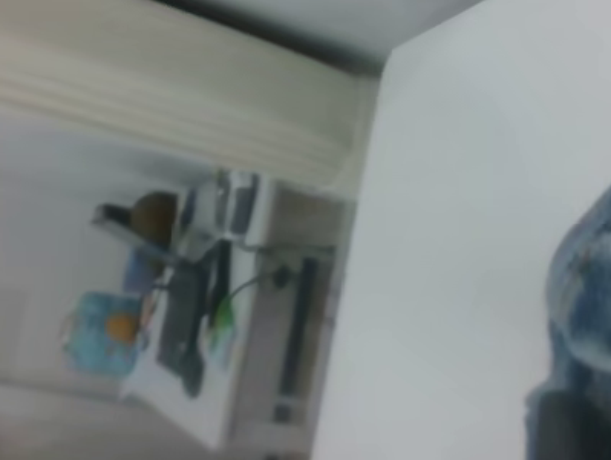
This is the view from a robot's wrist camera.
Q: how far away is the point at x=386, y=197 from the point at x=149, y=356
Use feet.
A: 5.2
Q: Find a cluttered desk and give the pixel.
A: x=204, y=322
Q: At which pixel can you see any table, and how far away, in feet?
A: x=463, y=230, 2.3 ft
